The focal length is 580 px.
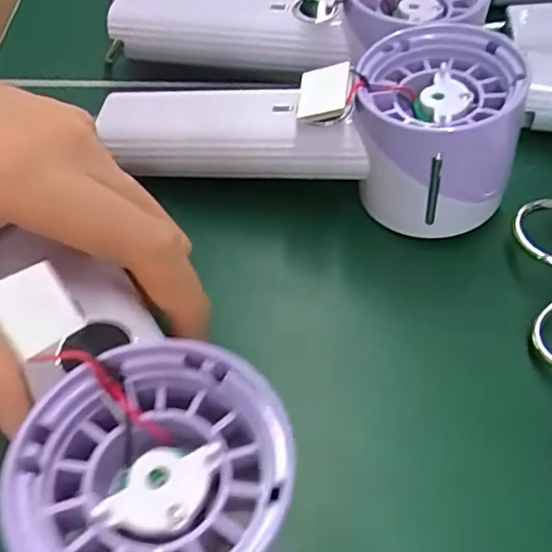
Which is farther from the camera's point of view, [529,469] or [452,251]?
[452,251]

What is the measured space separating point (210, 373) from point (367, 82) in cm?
13.9

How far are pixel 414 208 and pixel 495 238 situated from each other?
41 millimetres

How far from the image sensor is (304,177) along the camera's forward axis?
0.25 meters

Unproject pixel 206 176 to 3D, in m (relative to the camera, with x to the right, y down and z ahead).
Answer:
(-0.031, -0.044, 0.255)

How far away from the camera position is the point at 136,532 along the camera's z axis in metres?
0.13

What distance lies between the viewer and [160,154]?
0.24 m

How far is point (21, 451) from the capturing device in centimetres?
13.0

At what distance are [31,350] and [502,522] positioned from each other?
0.17m

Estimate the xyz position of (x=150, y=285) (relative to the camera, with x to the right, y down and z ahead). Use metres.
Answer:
(-0.038, 0.003, 0.174)

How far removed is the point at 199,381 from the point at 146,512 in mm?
34

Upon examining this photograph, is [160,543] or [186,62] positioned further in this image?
[186,62]

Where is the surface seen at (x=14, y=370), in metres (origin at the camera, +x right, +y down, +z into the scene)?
(-0.074, 0.027, 0.164)

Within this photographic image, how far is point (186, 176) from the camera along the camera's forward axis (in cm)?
25.5

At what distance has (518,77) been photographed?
8.41 inches

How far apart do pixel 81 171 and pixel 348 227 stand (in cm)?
13.1

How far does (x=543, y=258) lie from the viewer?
0.23 meters

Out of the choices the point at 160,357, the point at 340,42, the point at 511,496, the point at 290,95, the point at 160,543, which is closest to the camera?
the point at 160,543

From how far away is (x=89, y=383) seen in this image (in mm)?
142

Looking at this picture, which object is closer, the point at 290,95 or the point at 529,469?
the point at 529,469

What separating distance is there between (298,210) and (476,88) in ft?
0.29

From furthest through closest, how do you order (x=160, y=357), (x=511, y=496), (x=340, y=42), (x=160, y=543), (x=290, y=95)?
1. (x=340, y=42)
2. (x=290, y=95)
3. (x=511, y=496)
4. (x=160, y=357)
5. (x=160, y=543)

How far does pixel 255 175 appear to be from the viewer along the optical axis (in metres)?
0.25
